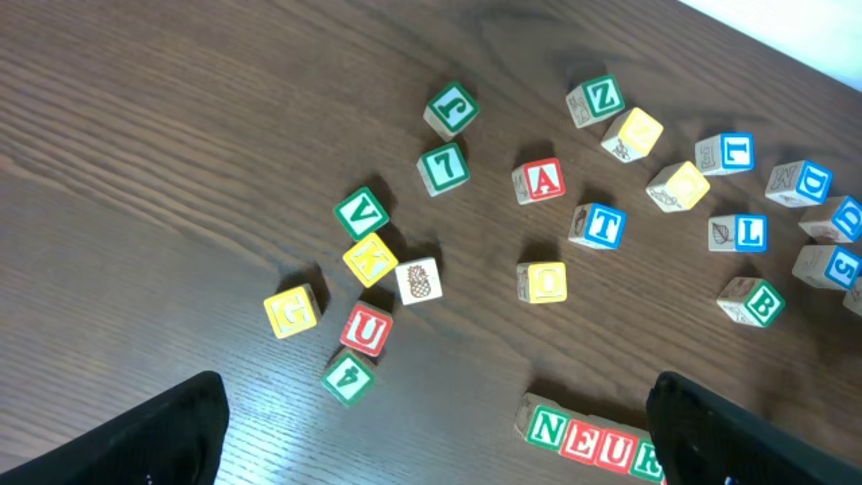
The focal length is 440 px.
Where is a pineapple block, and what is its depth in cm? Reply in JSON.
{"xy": [419, 280], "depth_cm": 32.5}
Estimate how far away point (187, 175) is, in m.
0.334
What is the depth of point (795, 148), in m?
0.403
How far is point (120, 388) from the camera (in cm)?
32.4
